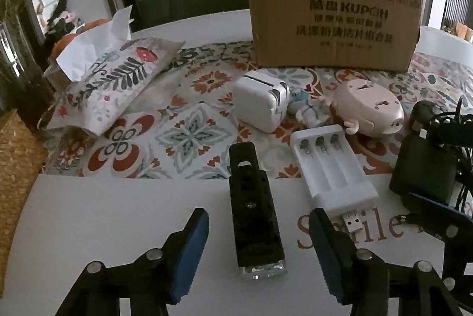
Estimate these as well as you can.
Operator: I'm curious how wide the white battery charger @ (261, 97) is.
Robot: 50 millimeters
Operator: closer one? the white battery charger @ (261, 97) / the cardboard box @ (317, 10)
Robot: the white battery charger
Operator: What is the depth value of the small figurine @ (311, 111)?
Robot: 187 millimeters
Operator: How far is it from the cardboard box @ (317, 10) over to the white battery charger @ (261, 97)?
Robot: 134 millimeters
